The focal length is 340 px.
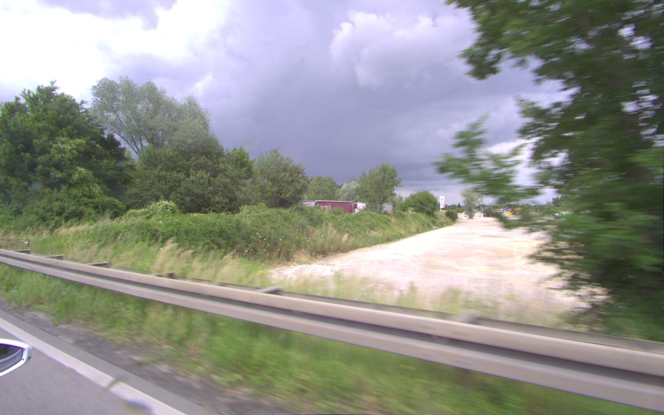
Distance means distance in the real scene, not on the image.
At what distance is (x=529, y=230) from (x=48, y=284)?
785 centimetres

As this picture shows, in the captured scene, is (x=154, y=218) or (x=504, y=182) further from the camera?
(x=154, y=218)

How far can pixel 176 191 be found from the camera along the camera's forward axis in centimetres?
2822

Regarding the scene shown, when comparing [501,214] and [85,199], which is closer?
[501,214]

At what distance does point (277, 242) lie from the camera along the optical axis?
74.7 feet

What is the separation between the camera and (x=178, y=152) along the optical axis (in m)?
32.1

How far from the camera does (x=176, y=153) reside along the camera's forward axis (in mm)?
28870

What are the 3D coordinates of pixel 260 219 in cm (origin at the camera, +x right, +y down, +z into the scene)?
(-520, 40, 2441)

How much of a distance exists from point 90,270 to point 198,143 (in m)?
27.9

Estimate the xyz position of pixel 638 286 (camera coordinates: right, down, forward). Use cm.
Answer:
(386, 88, 427)

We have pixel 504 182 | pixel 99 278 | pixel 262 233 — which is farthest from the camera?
pixel 262 233

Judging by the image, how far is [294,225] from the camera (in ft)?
91.6

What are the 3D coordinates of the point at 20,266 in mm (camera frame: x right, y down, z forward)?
(-6493, 1057, 7069)

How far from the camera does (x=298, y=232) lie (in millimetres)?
26463

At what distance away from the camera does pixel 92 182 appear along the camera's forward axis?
23.9 meters

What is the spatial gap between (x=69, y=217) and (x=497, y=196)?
84.6 ft

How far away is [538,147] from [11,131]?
2876cm

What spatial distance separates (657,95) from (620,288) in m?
2.21

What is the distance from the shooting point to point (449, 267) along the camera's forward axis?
2089cm

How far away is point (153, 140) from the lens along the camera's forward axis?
3216cm

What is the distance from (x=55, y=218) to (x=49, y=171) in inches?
125

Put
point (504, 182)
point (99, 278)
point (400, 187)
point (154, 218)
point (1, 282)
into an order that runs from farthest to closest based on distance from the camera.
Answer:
point (400, 187) > point (154, 218) > point (1, 282) > point (99, 278) > point (504, 182)

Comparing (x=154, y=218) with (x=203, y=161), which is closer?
(x=154, y=218)
